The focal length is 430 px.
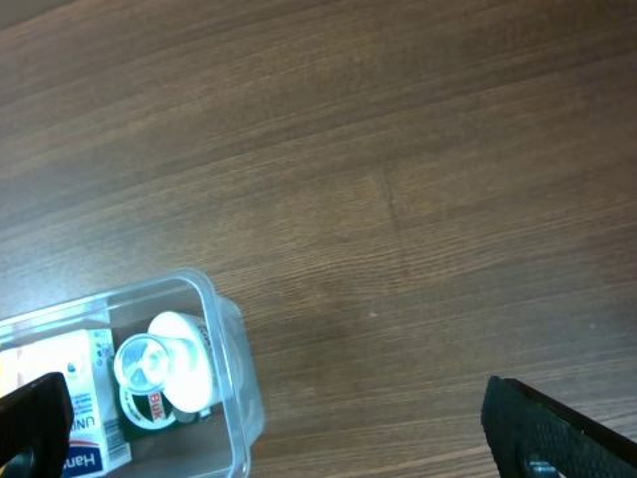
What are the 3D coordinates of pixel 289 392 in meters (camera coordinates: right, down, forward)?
(-0.022, 0.118, 0.330)

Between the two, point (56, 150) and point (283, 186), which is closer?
point (283, 186)

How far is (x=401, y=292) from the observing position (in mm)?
336

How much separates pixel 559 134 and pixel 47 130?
46.3 cm

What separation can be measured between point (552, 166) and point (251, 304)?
0.259 metres

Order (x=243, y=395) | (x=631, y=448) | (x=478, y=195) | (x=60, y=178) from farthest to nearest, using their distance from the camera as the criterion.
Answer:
(x=60, y=178), (x=478, y=195), (x=243, y=395), (x=631, y=448)

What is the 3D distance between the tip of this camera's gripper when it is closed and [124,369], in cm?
14.8

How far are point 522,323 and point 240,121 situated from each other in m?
0.281

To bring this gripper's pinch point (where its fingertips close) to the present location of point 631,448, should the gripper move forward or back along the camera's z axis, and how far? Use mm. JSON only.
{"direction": "back", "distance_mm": 29}

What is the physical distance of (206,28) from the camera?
0.410 m

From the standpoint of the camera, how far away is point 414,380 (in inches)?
12.65

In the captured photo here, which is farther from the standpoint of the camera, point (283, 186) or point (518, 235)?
point (283, 186)

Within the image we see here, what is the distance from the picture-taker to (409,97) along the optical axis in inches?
14.55

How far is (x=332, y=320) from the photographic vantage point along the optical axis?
33.7cm

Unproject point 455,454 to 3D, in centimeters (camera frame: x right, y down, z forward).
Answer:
(9.6, 15.1, 30.8)

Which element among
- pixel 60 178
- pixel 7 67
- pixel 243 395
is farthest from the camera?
pixel 7 67

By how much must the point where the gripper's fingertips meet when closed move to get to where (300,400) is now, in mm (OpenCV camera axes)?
(-7, 88, 233)

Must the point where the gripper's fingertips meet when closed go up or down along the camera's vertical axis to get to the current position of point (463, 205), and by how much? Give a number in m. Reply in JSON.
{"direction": "up", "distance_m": 0.061}

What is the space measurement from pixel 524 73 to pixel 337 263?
21.8 cm

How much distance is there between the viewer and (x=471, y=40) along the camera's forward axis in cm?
37.4

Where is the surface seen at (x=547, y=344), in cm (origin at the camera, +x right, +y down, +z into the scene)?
(16.2, 7.5, 31.7)

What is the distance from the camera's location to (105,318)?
1.128 feet

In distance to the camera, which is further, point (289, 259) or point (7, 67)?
point (7, 67)

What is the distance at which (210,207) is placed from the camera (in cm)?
37.0

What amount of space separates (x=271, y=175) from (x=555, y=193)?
0.223 metres

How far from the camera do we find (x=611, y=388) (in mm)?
306

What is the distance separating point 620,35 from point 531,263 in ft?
0.664
